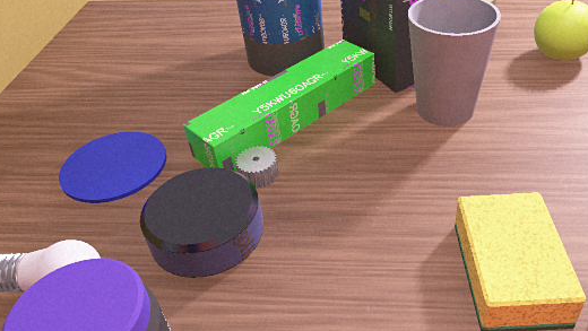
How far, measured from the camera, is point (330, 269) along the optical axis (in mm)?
386

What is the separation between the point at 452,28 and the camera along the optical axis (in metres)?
0.488

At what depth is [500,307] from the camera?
0.315m

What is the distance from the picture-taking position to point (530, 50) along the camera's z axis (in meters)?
0.576

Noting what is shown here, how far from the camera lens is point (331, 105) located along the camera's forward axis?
1.720ft

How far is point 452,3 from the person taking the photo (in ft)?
1.559

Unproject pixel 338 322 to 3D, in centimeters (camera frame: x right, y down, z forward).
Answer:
(3.0, 10.2, 35.4)

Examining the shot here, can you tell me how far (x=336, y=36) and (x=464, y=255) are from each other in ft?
1.149

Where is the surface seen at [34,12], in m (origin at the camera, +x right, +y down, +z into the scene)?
(-0.304, -0.181, 0.668)

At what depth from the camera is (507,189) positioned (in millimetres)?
424

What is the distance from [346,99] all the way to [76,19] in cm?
41.3

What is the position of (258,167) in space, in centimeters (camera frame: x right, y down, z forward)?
(-2.8, 0.1, 45.0)

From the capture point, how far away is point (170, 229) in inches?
15.16

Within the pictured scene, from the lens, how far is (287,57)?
0.568m
